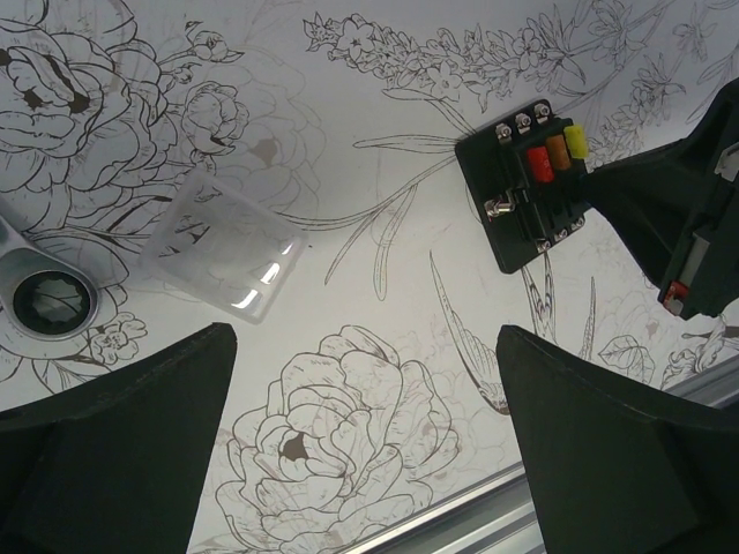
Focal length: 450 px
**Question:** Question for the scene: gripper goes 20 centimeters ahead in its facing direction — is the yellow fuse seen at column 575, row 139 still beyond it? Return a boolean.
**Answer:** False

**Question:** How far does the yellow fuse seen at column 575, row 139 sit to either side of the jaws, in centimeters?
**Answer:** Something like 12.2 centimeters to the right.

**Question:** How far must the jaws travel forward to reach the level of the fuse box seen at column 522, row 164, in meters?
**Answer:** 0.127 meters from the fingertips.

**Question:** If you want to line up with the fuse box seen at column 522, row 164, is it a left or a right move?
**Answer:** Easy: right.

